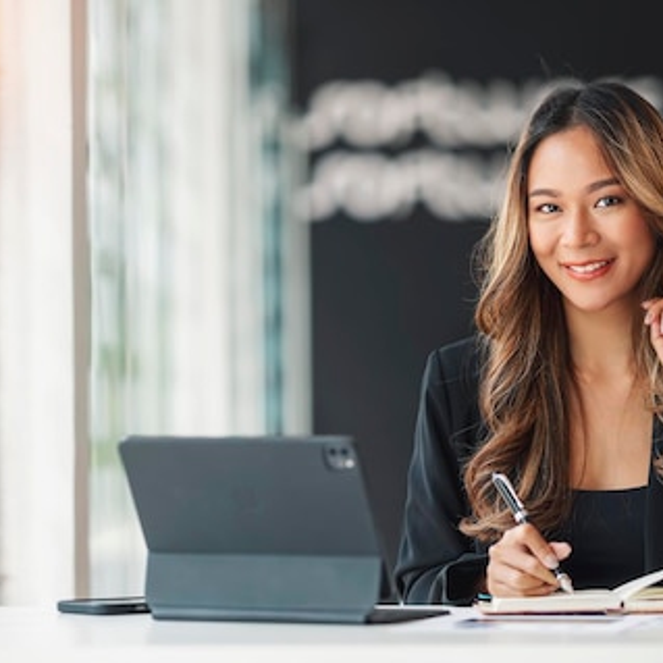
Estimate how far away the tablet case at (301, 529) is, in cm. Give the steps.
Opposite edges: (148, 611), (444, 611)
Actual size parallel to the image plane ~ 29.3 cm
Size in the image = 444 - 148 = 296 px
Focal length ~ 2580 px
Distance = focal length * actual size / size in the image = 2580 * 29.3 / 296 = 255.4 cm
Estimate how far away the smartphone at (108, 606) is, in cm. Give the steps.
Opposite edges: (56, 606), (149, 606)
Actual size parallel to the image plane ~ 10.0 cm
Size in the image = 149 - 56 = 93 px
Distance = focal length * actual size / size in the image = 2580 * 10.0 / 93 = 277.4 cm
